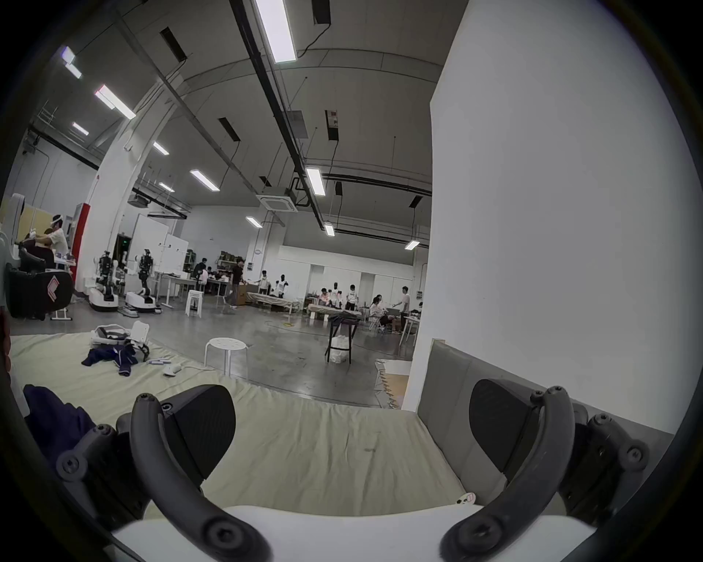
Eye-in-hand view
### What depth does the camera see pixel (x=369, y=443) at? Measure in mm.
607 millimeters

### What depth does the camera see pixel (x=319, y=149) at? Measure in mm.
5671 millimeters

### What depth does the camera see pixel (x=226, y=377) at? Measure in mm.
878 millimeters

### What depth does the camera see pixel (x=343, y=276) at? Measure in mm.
8359 millimeters

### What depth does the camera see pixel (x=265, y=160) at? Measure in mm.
6303 millimeters

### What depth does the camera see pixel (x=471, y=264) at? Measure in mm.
827 millimeters

